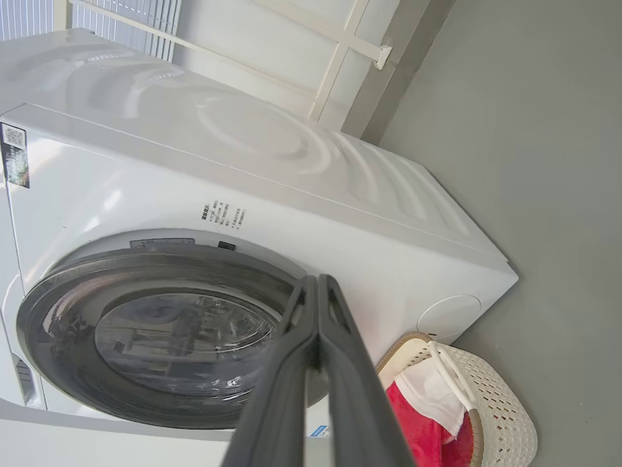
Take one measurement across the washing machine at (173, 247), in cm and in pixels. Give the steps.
Physical size ≈ 66.2 cm
Edge pixels: (107, 417), (236, 91)
Size in pixels = sqrt((236 - 107)^2 + (417 - 91)^2) = 351 px
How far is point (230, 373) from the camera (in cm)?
61.7
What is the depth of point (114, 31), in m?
1.041
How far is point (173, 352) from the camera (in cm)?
57.0
